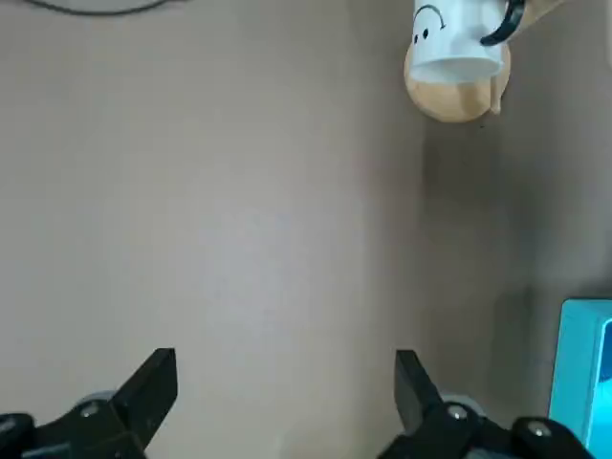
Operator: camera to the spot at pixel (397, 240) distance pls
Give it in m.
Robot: 0.591 meters
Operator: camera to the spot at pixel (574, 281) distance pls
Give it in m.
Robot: 0.590 meters
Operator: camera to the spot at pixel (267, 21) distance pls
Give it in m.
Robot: 0.546 meters
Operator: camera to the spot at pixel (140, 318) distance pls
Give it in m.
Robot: 0.630 meters
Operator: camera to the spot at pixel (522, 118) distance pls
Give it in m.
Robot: 0.554 meters
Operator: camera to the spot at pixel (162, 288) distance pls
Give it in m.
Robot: 0.619 meters
